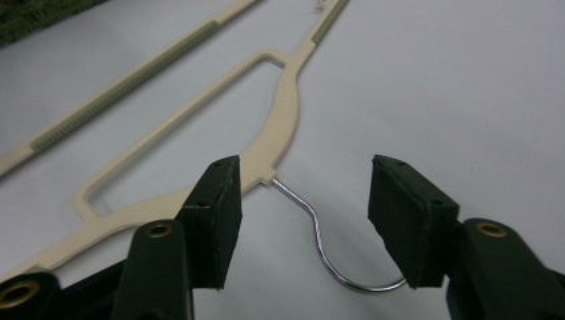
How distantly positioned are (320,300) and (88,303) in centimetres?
8.6

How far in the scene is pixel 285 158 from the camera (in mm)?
159

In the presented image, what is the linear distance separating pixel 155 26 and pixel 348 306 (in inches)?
9.76

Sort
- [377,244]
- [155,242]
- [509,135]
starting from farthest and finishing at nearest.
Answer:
[509,135]
[377,244]
[155,242]

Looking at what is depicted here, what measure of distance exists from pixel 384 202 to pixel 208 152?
10.6 centimetres

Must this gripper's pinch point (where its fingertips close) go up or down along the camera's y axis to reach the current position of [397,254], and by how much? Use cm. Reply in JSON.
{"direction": "down", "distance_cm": 2.1}

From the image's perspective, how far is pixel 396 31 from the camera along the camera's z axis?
0.209 metres

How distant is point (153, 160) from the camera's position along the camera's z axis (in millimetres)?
165

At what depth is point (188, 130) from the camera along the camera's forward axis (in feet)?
0.575

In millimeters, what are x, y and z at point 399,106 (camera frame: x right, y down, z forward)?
(70, -32, 172)

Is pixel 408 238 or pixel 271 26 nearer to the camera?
pixel 408 238

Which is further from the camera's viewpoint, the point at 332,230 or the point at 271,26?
the point at 271,26

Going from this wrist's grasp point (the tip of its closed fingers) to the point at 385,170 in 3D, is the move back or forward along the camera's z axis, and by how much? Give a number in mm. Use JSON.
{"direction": "back", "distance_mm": 23}

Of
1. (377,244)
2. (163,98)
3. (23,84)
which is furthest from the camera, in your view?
(23,84)

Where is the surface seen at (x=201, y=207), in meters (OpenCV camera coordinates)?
(-0.019, 0.011, 0.070)

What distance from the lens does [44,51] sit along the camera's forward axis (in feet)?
0.764

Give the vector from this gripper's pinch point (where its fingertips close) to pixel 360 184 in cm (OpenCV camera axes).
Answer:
(3.1, 0.6, 3.4)

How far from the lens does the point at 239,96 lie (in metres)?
0.187

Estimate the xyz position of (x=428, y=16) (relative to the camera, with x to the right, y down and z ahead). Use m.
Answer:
(0.110, -0.107, 0.215)

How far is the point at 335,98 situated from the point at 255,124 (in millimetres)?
52

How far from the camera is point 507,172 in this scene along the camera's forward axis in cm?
14.3

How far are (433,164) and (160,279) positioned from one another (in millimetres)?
140

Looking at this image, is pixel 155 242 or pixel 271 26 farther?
pixel 271 26

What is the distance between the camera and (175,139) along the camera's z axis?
172 millimetres

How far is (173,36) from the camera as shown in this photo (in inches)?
8.99

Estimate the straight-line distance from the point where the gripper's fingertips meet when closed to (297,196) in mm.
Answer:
35

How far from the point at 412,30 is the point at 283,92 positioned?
110mm
